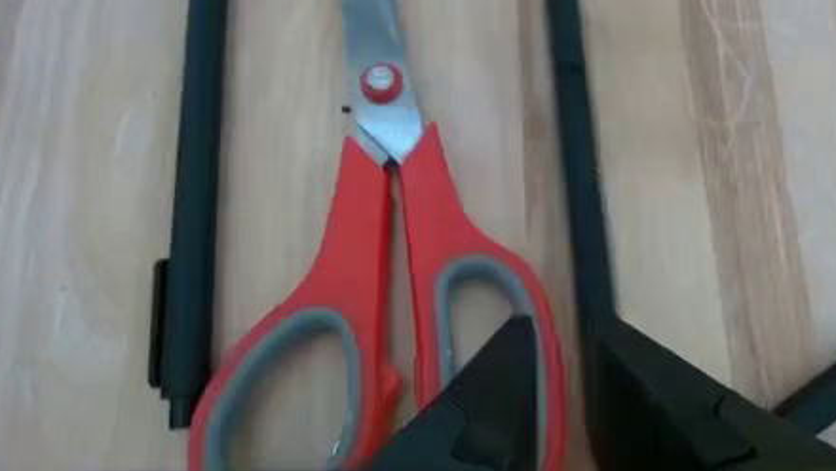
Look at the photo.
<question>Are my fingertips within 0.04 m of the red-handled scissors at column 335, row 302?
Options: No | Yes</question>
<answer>No</answer>
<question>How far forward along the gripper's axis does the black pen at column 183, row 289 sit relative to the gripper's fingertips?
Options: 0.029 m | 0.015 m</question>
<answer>0.029 m</answer>
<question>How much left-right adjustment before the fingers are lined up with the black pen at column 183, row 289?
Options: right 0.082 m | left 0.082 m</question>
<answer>left 0.082 m</answer>
